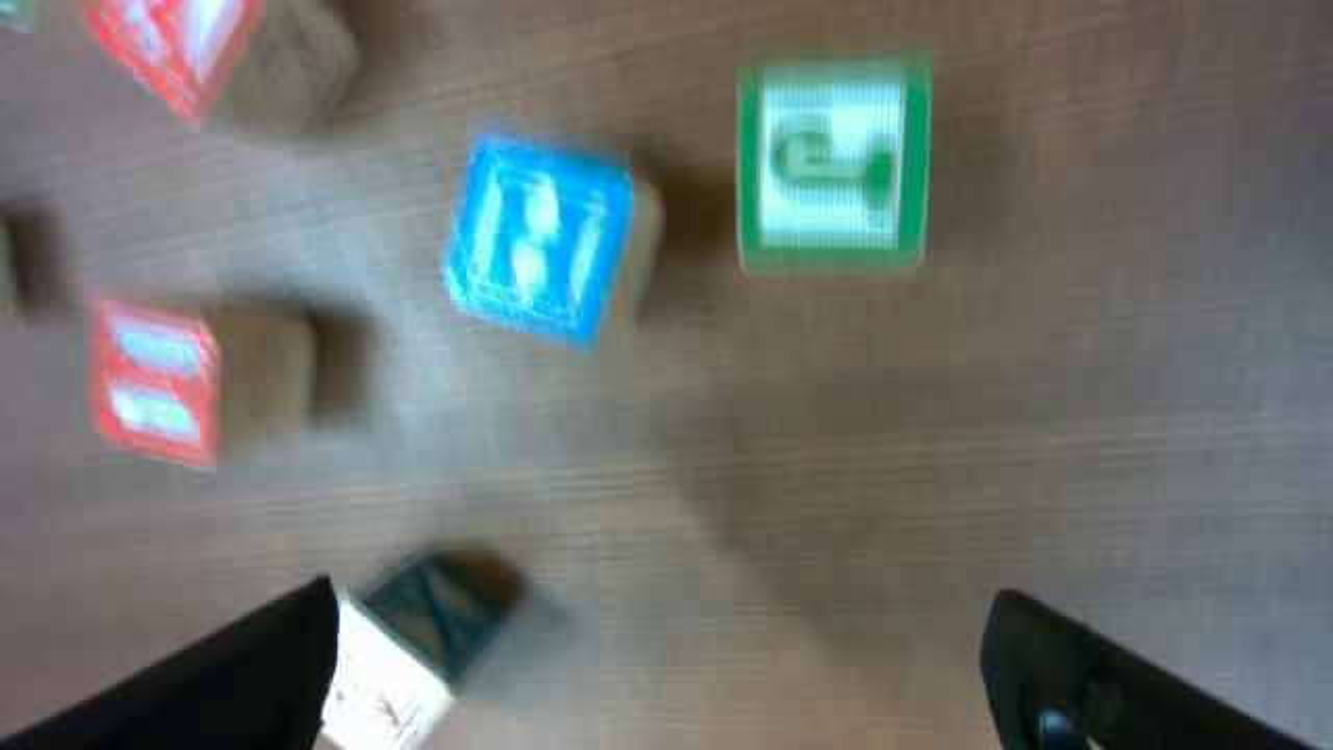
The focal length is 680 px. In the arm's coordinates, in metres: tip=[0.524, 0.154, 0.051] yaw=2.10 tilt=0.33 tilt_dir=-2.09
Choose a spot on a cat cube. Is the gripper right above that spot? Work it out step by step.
Cat cube: pixel (246, 61)
Where the gripper would land: (705, 489)
Error right in the image ≈ -0.089 m
Error up in the image ≈ 0.090 m
Image right, in the arm's axes = (cos(yaw), sin(yaw)) = (cos(2.10), sin(2.10)) = (-0.505, 0.863)
Image up, in the arm's axes = (-sin(yaw), cos(yaw)) = (-0.863, -0.505)
Move = error right * image right + error up * image up = -0.089 * (-0.505, 0.863) + 0.090 * (-0.863, -0.505) = (-0.033, -0.122) m
Target = tip + move = (0.524, 0.154) + (-0.033, -0.122) = (0.491, 0.032) m
Distance to move = sqrt((-0.033)^2 + (-0.122)^2) = 0.126 m
Lined up (within 0.02 m)? 0.126 >= 0.02, so no
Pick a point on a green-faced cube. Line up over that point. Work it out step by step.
Green-faced cube: pixel (836, 115)
Where the gripper would land: (705, 489)
Error right in the image ≈ 0.025 m
Error up in the image ≈ 0.074 m
Image right, in the arm's axes = (cos(yaw), sin(yaw)) = (cos(2.10), sin(2.10)) = (-0.505, 0.863)
Image up, in the arm's axes = (-sin(yaw), cos(yaw)) = (-0.863, -0.505)
Move = error right * image right + error up * image up = 0.025 * (-0.505, 0.863) + 0.074 * (-0.863, -0.505) = (-0.076, -0.016) m
Target = tip + move = (0.524, 0.154) + (-0.076, -0.016) = (0.448, 0.138) m
Distance to move = sqrt((-0.076)^2 + (-0.016)^2) = 0.078 m
Lined up before moving (within 0.02 m)? 0.078 >= 0.02, so no
